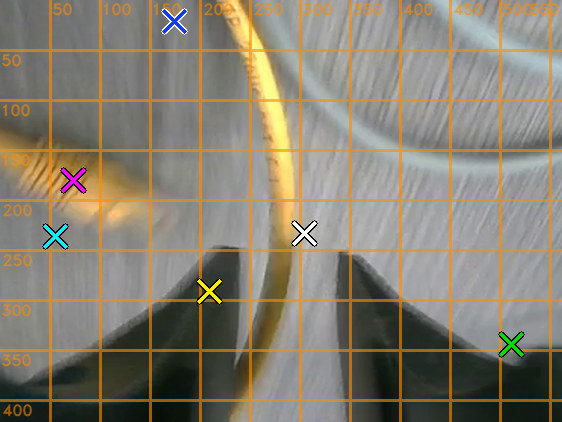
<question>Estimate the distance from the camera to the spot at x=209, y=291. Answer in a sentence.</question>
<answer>The scene depth at the spot at x=209, y=291 is 0.11 metres.</answer>
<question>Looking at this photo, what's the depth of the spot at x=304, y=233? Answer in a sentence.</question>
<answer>From the viewpoint of this photo, the spot at x=304, y=233 is 0.20 metres away.</answer>
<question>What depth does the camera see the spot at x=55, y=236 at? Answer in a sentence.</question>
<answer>The z-distance from the camera to the spot at x=55, y=236 is 0.18 metres.</answer>
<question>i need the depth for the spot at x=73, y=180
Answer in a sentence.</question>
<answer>The spot at x=73, y=180 sits 0.16 metres from the camera.</answer>
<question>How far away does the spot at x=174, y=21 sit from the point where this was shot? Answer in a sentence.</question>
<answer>The range from the camera to the spot at x=174, y=21 is 0.14 metres.</answer>
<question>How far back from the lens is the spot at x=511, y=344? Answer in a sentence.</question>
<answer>The camera is separated from the spot at x=511, y=344 by 0.29 metres.</answer>
